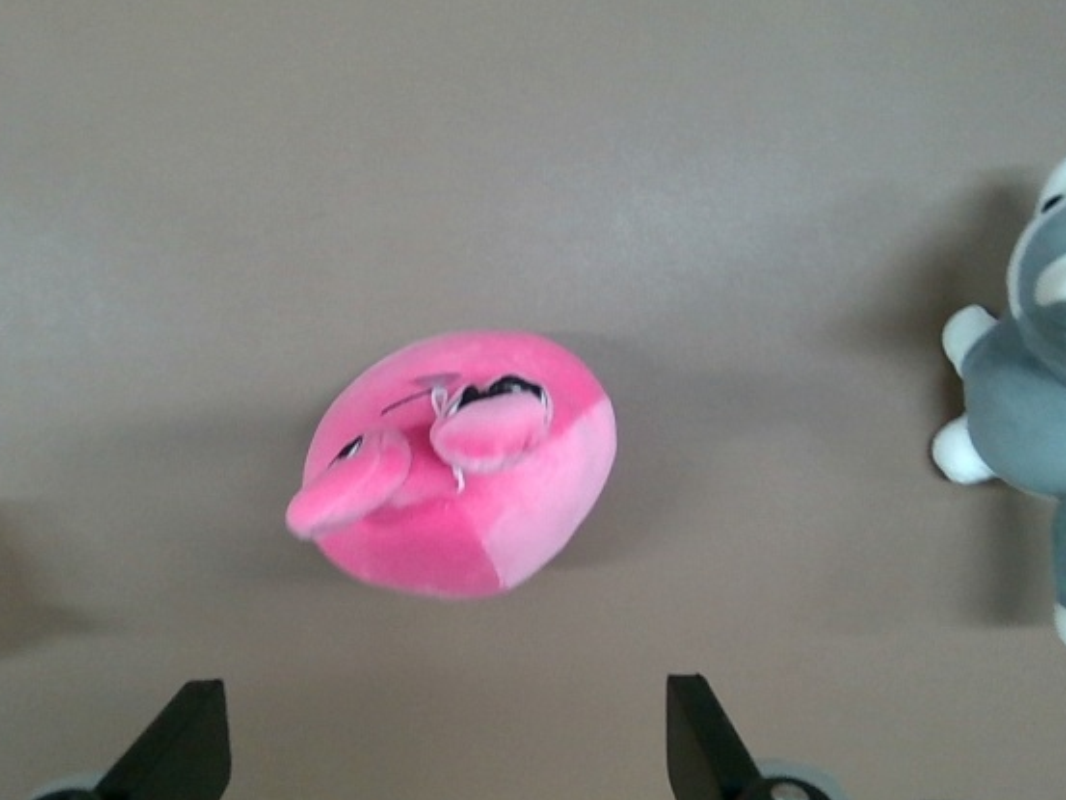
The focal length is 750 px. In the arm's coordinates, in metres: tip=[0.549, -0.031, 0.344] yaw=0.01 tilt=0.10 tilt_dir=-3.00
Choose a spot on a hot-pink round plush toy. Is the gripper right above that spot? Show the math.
Hot-pink round plush toy: pixel (455, 463)
Where the gripper would land: (511, 489)
Gap right in the image ≈ -0.021 m
Gap up in the image ≈ 0.019 m
Image right, in the arm's axes = (cos(yaw), sin(yaw)) = (cos(0.01), sin(0.01)) = (1.000, 0.010)
Image up, in the arm's axes = (-sin(yaw), cos(yaw)) = (-0.010, 1.000)
Move = gap right × image right + gap up × image up = -0.021 × (1.000, 0.010) + 0.019 × (-0.010, 1.000) = (-0.021, 0.019) m
Target = tip + move = (0.549, -0.031) + (-0.021, 0.019) = (0.528, -0.012) m
Length of the move = √((-0.021)² + 0.019²) = 0.028 m
Lined up (within 0.02 m)? 0.028 ≥ 0.02, so no
